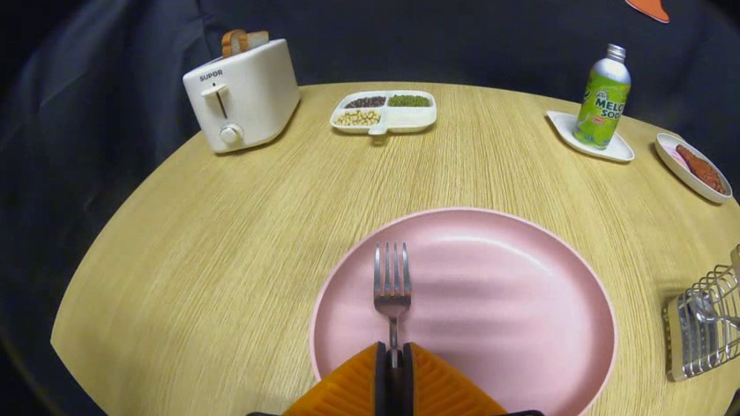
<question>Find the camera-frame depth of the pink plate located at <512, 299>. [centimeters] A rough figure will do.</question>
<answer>18 cm.</answer>
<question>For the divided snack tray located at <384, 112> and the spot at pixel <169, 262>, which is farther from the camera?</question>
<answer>The divided snack tray located at <384, 112>.</answer>
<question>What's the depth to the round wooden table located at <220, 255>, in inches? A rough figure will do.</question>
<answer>10 in.</answer>
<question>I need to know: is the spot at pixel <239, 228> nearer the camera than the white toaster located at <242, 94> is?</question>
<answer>Yes.</answer>
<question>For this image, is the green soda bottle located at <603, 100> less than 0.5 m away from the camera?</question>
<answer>Yes.</answer>
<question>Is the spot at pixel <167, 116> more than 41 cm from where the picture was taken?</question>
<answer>Yes.</answer>
